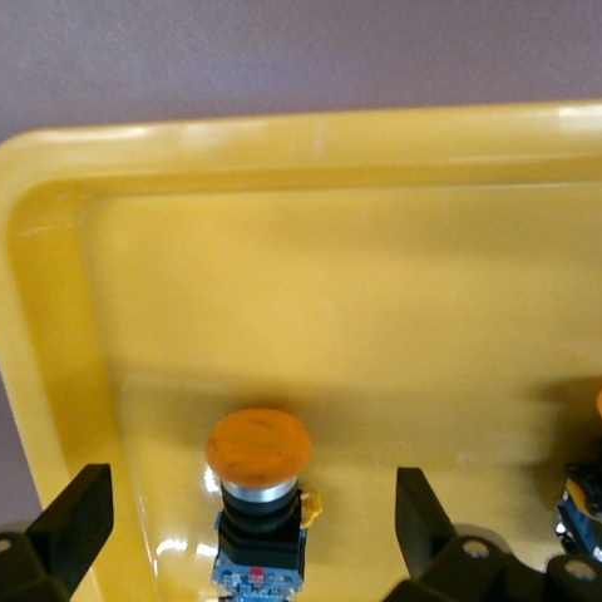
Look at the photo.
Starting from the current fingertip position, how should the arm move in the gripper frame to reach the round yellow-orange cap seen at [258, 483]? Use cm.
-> left: 0.1 cm, down: 0.4 cm, forward: 0.4 cm
